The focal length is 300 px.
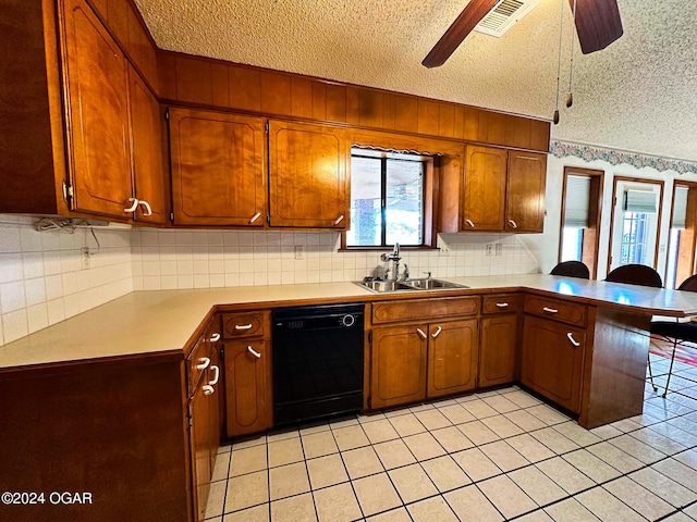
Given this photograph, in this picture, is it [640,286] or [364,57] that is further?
[640,286]

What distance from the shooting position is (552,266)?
11.3ft

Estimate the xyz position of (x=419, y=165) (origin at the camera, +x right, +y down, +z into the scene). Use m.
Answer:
(0.69, -0.92, 2.90)

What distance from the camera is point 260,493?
1517 millimetres

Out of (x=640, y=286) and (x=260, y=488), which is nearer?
(x=260, y=488)

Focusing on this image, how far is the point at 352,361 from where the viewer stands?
207 centimetres

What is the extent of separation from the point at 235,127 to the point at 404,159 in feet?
5.00

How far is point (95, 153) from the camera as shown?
110 cm

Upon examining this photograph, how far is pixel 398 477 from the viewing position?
1.61 m

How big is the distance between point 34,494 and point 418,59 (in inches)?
105

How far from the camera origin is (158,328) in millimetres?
1254

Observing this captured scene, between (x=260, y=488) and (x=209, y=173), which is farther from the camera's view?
(x=209, y=173)

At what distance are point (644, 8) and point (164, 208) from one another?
2.74 m

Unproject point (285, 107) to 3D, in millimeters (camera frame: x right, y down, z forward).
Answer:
(-431, -1060, 2068)

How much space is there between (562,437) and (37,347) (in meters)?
2.75

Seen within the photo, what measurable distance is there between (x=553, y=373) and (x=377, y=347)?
1359 millimetres

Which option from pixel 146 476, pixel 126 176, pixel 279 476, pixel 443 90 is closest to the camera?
pixel 146 476

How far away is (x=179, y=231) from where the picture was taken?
2201 millimetres

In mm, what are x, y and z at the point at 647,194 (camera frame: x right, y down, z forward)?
(3929, -880, 3951)

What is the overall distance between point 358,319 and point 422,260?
111 centimetres

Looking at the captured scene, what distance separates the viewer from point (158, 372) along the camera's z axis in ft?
3.40

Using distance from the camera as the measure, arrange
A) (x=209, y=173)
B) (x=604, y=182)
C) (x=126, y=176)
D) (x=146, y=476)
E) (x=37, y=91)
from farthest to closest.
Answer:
(x=604, y=182), (x=209, y=173), (x=126, y=176), (x=146, y=476), (x=37, y=91)

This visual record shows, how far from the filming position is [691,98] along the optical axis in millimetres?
2400
